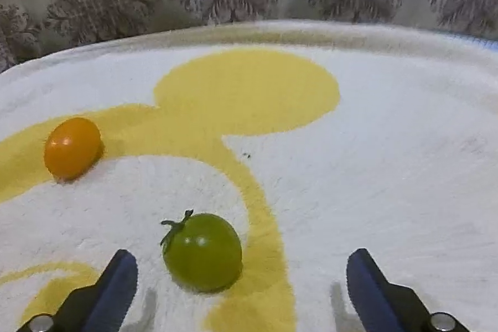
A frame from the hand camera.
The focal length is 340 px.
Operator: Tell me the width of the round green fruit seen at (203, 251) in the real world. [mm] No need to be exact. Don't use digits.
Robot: thirty-five millimetres
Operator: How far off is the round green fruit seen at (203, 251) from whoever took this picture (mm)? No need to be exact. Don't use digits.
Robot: one hundred thirty-five millimetres
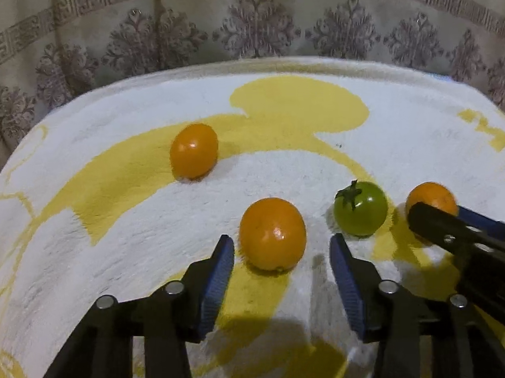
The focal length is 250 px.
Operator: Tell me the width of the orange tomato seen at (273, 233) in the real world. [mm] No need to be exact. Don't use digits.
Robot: thirty-seven millimetres
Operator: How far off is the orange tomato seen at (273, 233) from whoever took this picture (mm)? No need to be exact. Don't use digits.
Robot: one hundred twenty-four millimetres
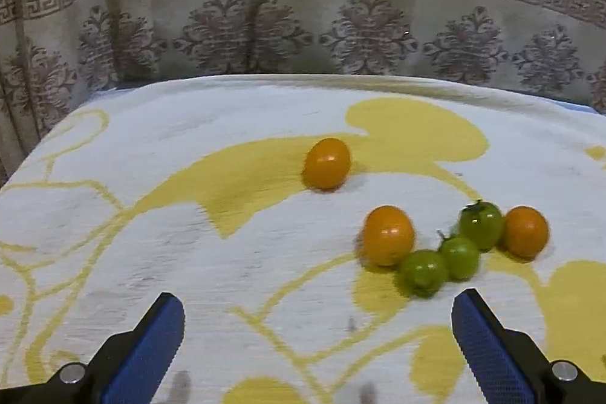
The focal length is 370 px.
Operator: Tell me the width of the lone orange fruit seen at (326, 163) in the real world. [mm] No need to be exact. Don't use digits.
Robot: thirty-six millimetres
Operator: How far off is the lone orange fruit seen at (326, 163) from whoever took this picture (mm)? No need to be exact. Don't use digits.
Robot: two hundred eighty-three millimetres
